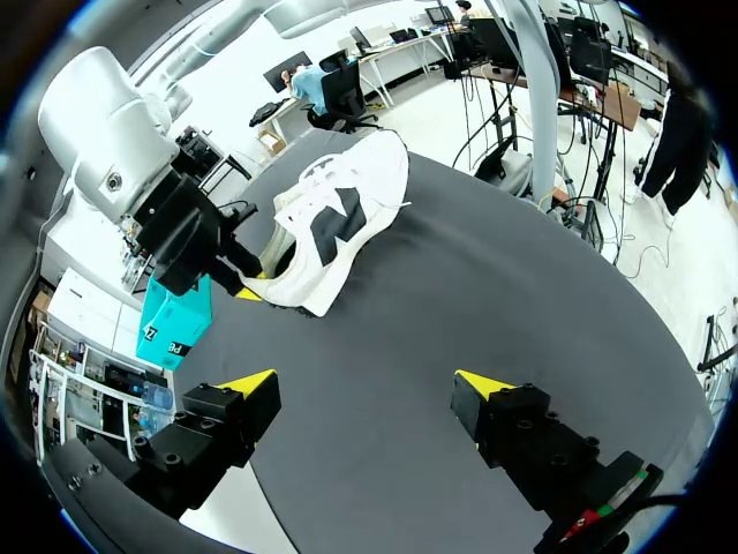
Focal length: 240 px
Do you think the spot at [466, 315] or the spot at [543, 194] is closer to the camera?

The spot at [466, 315].

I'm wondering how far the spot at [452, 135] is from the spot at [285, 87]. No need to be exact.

2203 millimeters.

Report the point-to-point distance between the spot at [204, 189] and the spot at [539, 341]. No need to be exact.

3664 millimeters.

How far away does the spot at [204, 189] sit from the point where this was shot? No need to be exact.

2624 millimeters.

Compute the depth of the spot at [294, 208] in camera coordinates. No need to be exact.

261 millimeters.

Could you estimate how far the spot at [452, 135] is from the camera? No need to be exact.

1725 millimeters.

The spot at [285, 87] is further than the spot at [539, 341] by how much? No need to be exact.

1977 millimeters.

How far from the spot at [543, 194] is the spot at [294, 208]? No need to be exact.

894 millimeters.

